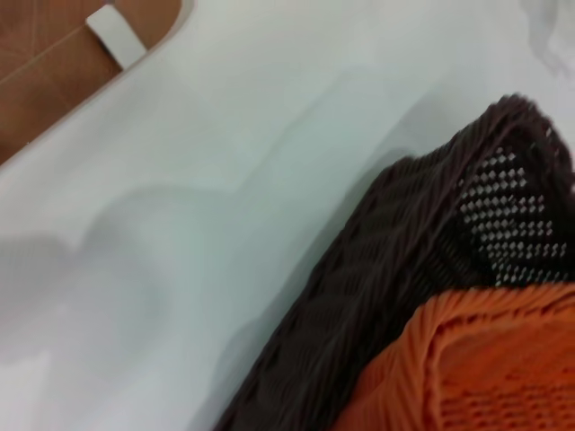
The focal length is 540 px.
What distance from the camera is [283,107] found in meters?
0.310

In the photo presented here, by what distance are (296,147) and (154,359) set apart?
0.140 meters

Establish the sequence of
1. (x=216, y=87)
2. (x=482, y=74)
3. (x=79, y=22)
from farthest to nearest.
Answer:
(x=482, y=74)
(x=216, y=87)
(x=79, y=22)

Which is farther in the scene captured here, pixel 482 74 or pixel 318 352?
pixel 482 74

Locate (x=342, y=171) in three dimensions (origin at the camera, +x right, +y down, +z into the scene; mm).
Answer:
(31, -28, 343)

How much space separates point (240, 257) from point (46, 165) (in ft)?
0.356

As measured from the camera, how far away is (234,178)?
292mm

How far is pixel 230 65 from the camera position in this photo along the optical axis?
0.941 ft

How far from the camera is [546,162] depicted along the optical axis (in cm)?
32.3

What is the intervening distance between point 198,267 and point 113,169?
6.6 centimetres

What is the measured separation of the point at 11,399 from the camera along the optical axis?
8.98 inches

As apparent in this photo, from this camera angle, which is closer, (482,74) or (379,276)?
(379,276)

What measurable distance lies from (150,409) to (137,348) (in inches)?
1.27

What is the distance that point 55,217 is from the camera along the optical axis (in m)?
0.235

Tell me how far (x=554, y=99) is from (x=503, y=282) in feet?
0.698

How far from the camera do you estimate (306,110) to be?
12.64 inches

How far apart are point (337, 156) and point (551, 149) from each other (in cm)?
12.3

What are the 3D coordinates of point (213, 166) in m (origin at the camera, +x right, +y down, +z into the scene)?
(-0.042, -0.026, 0.283)

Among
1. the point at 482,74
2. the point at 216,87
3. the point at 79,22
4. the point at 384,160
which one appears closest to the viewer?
the point at 79,22

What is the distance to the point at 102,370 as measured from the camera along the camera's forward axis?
25.2cm

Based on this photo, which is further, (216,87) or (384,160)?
(384,160)

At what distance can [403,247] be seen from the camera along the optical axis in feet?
0.803

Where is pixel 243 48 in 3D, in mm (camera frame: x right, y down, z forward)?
(-27, -90, 291)
